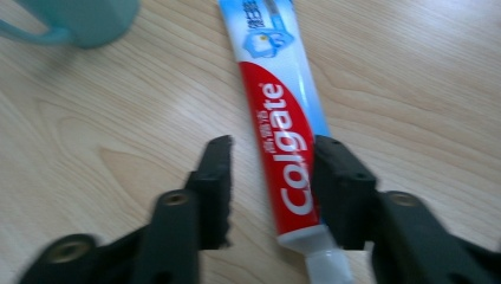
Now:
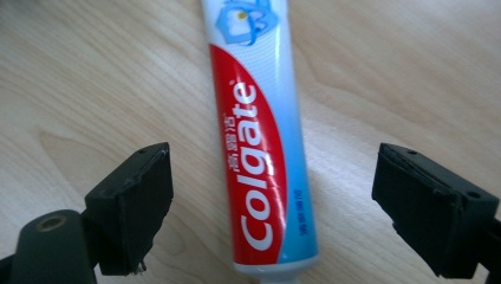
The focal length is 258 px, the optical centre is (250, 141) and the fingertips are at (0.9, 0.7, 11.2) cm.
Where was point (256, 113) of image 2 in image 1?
[285, 104]
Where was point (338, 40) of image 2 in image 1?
[346, 53]
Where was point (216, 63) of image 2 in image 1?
[246, 73]
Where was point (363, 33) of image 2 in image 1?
[367, 45]
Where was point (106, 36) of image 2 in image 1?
[154, 71]
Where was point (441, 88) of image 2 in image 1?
[449, 80]
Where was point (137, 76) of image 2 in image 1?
[179, 98]
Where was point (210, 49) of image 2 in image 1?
[240, 65]
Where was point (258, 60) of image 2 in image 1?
[281, 67]
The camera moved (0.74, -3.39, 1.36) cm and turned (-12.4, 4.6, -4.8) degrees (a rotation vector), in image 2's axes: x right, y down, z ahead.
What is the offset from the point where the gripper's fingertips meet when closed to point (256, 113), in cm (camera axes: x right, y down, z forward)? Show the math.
In image 1: (285, 104)
Lens distortion: small
With the camera's turn undone = (285, 104) rotated by (12.4, -4.6, 4.8) degrees = (271, 47)
Shift in y = 47 - 113 = -66 px
Pixels from centre = 47 - 141 = -94 px
Depth = (focal length * move down - pixels from centre * move ahead) / shift = (258 * (-3.39) - (-94) * 1.36) / (-66) = (-874.62 - (-127.84)) / (-66) = -746.78 / (-66) = 11.3 cm
Right of the camera = (x - centre x) * depth / focal length = (256 - 250) * 11.3 / 258 = 0.3 cm
Down from the camera = (y - centre y) * depth / focal length = (113 - 141) * 11.3 / 258 = -1.2 cm
From the fingertips = (right, down, depth) - fingertips = (0.3, -1.2, 11.3) - (0.9, 0.7, 11.2) = (-0.6, -1.9, 0.1) cm
If I closed now, would that point be between the fingertips? maybe
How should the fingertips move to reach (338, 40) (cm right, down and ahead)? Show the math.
In image 1: (346, 53)
Lens distortion: small
With the camera's turn undone = (346, 53) rotated by (12.4, -4.6, 4.8) degrees = (341, -3)
Shift in y = -3 - 40 = -43 px
Pixels from centre = -3 - 141 = -144 px
Depth = (focal length * move down - pixels from centre * move ahead) / shift = (258 * (-3.39) - (-144) * 1.36) / (-43) = (-874.62 - (-195.84)) / (-43) = -678.78 / (-43) = 15.8 cm
Right of the camera = (x - centre x) * depth / focal length = (338 - 250) * 15.8 / 258 = 5.4 cm
Down from the camera = (y - centre y) * depth / focal length = (40 - 141) * 15.8 / 258 = -6.2 cm
From the fingertips = (right, down, depth) - fingertips = (5.4, -6.2, 15.8) - (0.9, 0.7, 11.2) = (4.5, -6.9, 4.6) cm
If I closed now, would that point be between the fingertips? no
